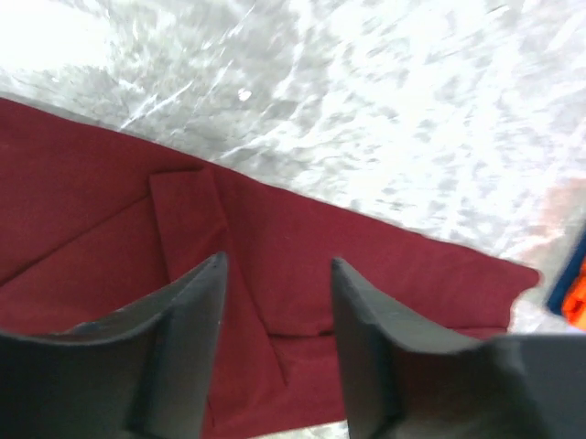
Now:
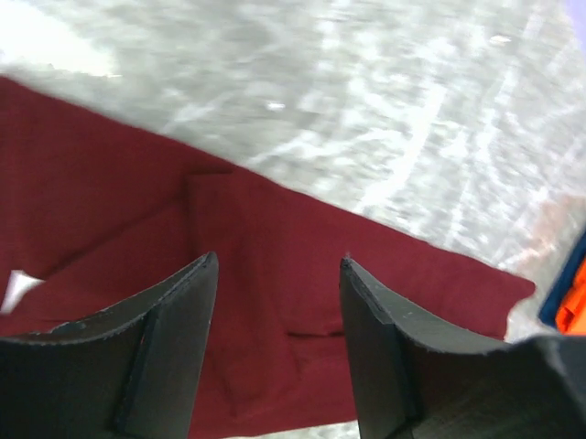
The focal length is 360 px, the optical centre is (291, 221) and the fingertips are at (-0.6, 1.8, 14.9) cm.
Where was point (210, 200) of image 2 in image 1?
[177, 200]
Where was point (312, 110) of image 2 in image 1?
[288, 98]
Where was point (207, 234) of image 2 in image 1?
[176, 236]
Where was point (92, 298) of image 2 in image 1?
[46, 309]
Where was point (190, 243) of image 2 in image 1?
[158, 246]
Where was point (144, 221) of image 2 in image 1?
[103, 226]
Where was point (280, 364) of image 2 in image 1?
[262, 369]
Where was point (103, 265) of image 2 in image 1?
[59, 274]
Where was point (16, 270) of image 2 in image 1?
out of view
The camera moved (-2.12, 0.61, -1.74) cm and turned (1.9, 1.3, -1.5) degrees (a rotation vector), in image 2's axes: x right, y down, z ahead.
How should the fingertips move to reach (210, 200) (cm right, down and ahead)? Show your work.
Match in image 1: (177, 200)
Lens distortion: small
Corrected for the turn = (177, 200) rotated by (-1.9, -1.3, 1.5) degrees = (169, 209)
Shift in x = 169 − 210 = -41 px
Pixels from centre = 169 − 291 = -122 px
Depth = (focal length × move right − pixels from centre × move ahead) / shift = (360 × (-2.12) − (-122) × (-1.74)) / (-41) = (-763.2 − 212.28) / (-41) = -975.48 / (-41) = 23.8 cm
Right of the camera = (x − centre x) × depth / focal length = (210 − 291) × 23.8 / 360 = -5.4 cm
Down from the camera = (y − centre y) × depth / focal length = (200 − 221) × 23.8 / 360 = -1.4 cm
Offset = (right, down, depth) − fingertips = (-5.4, -1.4, 23.8) − (-0.6, 1.8, 14.9) = (-4.8, -3.2, 8.9) cm
Between the fingers? no
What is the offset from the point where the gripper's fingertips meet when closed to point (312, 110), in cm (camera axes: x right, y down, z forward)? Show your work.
Match in image 1: (288, 98)
Lens distortion: small
Corrected for the turn = (288, 98) rotated by (-1.9, -1.3, 1.5) degrees = (283, 111)
Shift in x = 283 − 312 = -29 px
Pixels from centre = 283 − 291 = -8 px
Depth = (focal length × move right − pixels from centre × move ahead) / shift = (360 × (-2.12) − (-8) × (-1.74)) / (-29) = (-763.2 − 13.92) / (-29) = -777.12 / (-29) = 26.8 cm
Right of the camera = (x − centre x) × depth / focal length = (312 − 291) × 26.8 / 360 = 1.6 cm
Down from the camera = (y − centre y) × depth / focal length = (110 − 221) × 26.8 / 360 = -8.3 cm
Offset = (right, down, depth) − fingertips = (1.6, -8.3, 26.8) − (-0.6, 1.8, 14.9) = (2.2, -10.1, 11.9) cm
Between the fingers? no
